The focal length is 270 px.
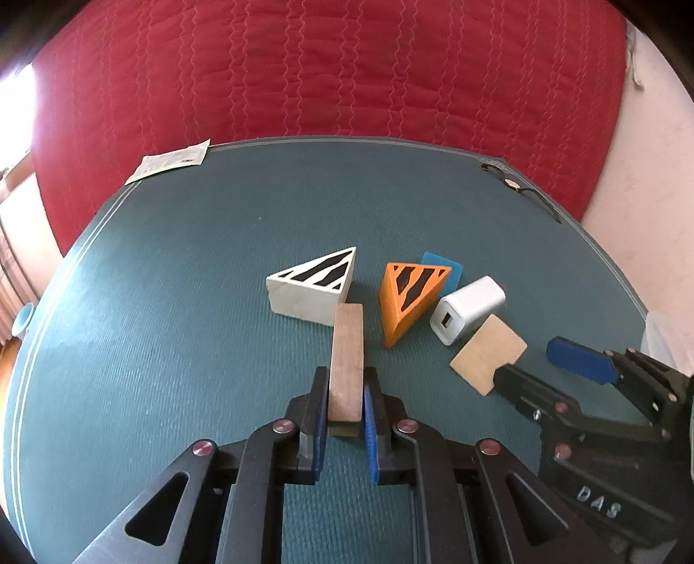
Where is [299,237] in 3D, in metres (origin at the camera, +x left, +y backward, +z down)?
(0.041, -0.213, -0.055)

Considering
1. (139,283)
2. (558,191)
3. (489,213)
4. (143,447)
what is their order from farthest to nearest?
(558,191), (489,213), (139,283), (143,447)

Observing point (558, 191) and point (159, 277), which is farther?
point (558, 191)

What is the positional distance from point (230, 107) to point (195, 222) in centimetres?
32.1

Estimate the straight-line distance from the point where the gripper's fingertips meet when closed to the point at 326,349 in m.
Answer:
0.024

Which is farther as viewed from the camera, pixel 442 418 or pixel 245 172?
pixel 245 172

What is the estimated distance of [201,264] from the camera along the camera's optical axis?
0.184 meters

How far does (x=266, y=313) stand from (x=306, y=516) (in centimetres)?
11.7

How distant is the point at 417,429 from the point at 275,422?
0.047m

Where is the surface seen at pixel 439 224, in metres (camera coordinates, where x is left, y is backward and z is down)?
(-0.089, -0.248, -0.080)

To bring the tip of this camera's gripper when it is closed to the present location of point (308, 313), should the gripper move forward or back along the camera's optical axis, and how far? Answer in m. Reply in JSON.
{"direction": "forward", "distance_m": 0.021}

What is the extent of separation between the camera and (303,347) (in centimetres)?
14.8

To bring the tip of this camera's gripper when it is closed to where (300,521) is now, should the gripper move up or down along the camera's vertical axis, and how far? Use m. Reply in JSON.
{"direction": "down", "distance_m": 0.060}

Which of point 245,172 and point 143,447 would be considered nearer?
point 143,447

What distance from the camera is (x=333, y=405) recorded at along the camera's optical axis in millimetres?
103

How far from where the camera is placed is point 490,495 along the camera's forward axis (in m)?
0.049

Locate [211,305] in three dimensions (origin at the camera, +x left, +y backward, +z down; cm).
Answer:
(9.1, -16.1, 0.0)

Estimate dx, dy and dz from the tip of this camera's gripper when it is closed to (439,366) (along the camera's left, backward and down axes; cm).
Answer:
(-5.2, -1.6, 0.0)

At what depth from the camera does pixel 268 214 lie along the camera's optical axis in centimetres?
23.3

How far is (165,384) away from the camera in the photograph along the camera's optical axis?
0.121 m

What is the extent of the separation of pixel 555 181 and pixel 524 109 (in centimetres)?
26.3

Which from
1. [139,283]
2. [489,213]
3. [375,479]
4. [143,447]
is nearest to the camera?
[375,479]

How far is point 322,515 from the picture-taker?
0.300ft

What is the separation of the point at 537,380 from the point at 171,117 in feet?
2.053

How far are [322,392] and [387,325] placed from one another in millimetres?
62

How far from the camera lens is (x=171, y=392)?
0.119m

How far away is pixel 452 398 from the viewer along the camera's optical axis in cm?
13.4
